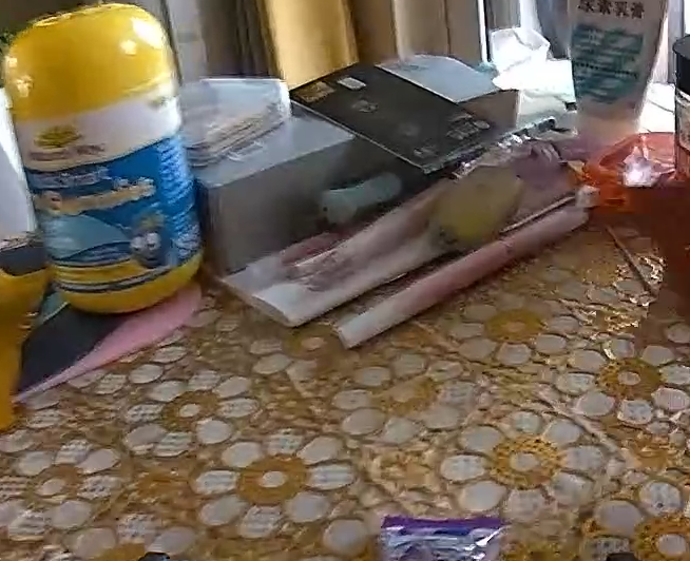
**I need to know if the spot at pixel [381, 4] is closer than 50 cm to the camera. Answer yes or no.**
no

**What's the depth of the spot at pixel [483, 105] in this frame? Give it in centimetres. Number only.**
34.9

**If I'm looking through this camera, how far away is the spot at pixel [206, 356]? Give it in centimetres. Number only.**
25.8

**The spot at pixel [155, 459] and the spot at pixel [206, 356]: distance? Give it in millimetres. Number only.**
51

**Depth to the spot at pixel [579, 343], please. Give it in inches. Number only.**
9.3

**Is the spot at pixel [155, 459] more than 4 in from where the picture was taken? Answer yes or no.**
yes

